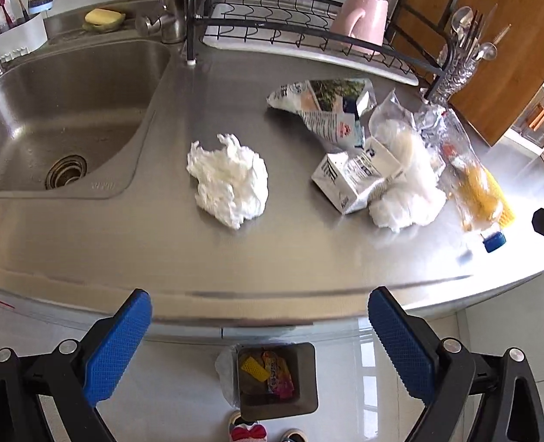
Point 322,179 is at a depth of 23.6 cm.
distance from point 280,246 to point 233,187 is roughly 5.9 cm
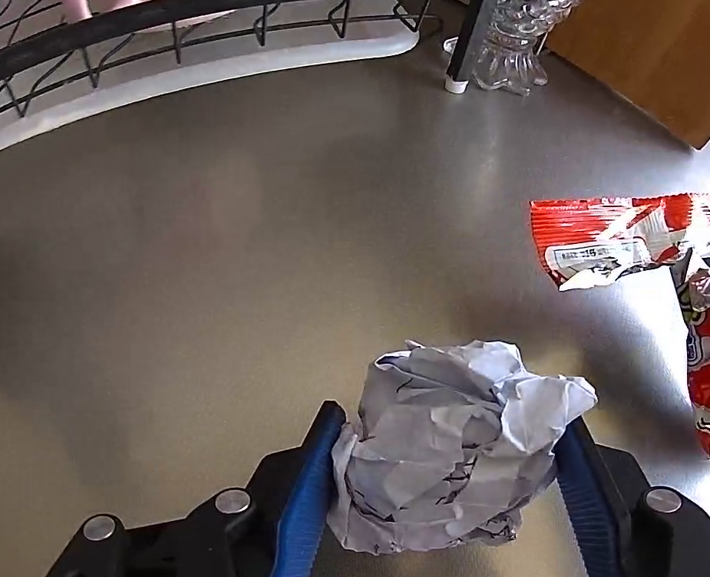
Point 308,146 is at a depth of 21.2 cm.
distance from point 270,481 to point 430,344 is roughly 9.4 cm
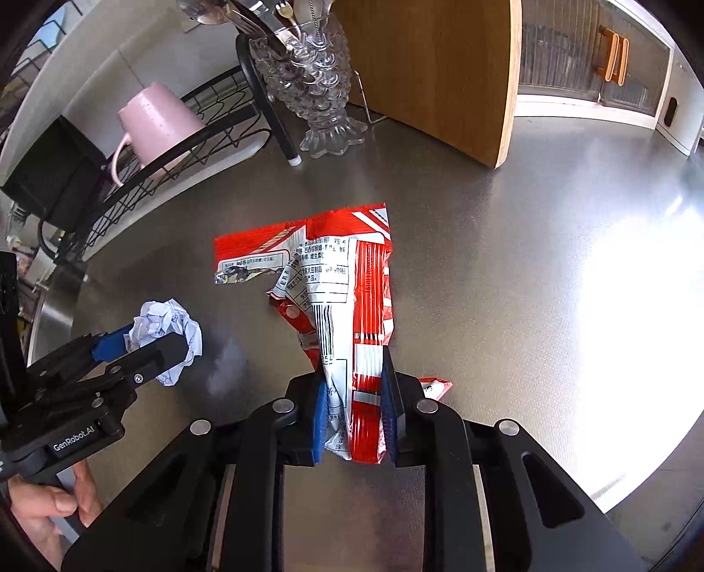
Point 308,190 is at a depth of 21.1 cm.
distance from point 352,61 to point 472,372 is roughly 28.1 cm
